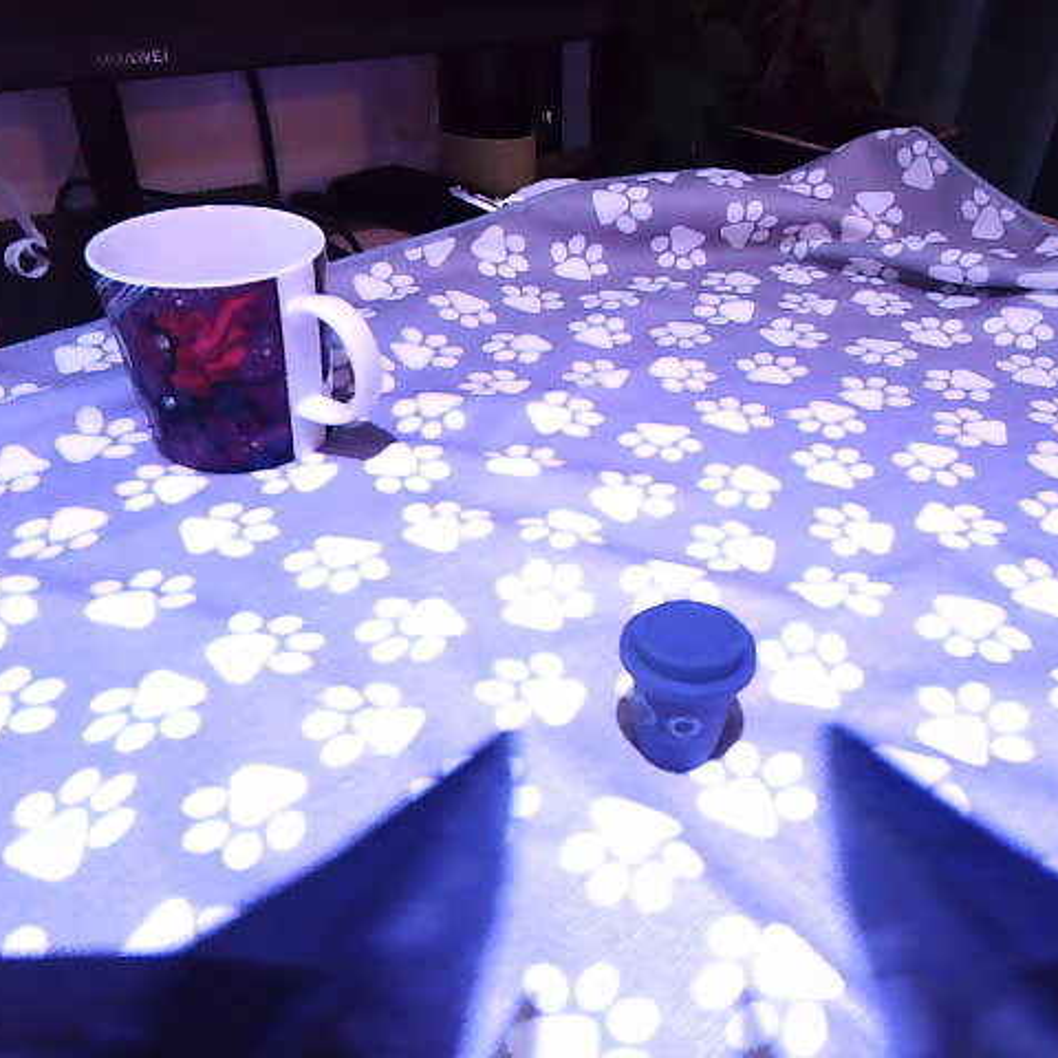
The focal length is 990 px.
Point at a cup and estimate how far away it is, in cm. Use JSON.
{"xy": [219, 314], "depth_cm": 34.4}
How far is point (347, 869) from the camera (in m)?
0.091
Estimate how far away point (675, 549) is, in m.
0.358
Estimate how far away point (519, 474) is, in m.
0.391
